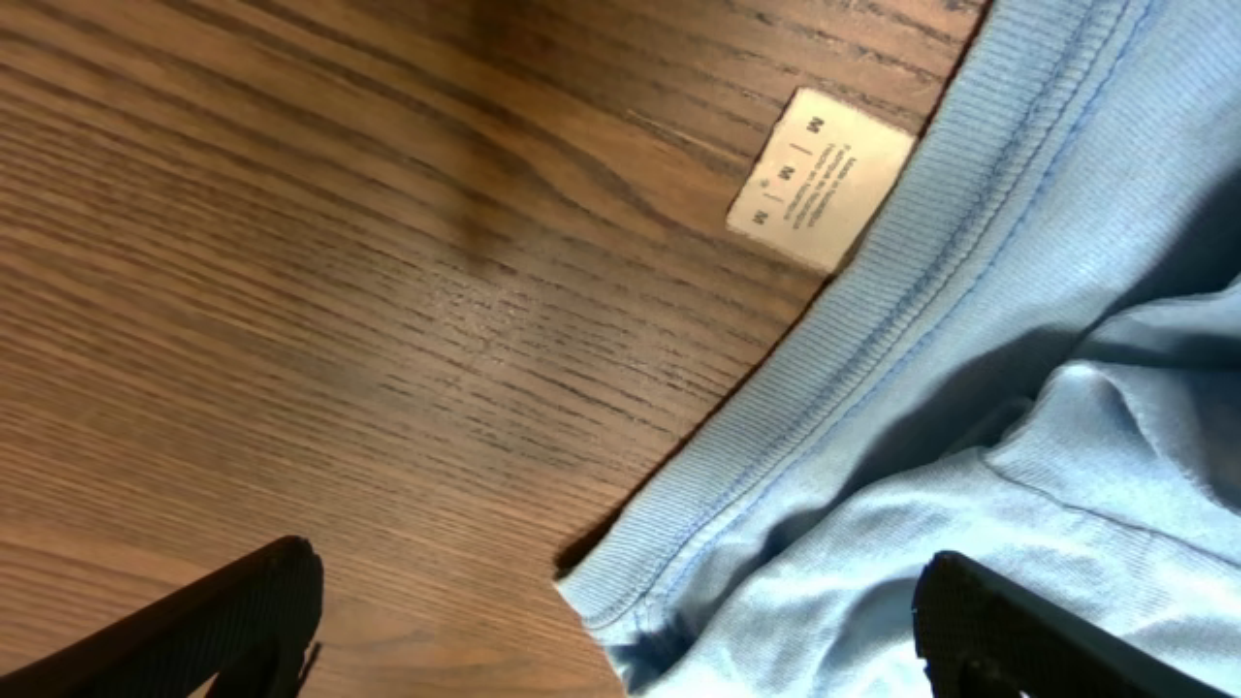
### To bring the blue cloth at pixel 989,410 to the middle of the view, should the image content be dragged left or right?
left

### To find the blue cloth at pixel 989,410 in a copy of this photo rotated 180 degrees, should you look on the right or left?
left

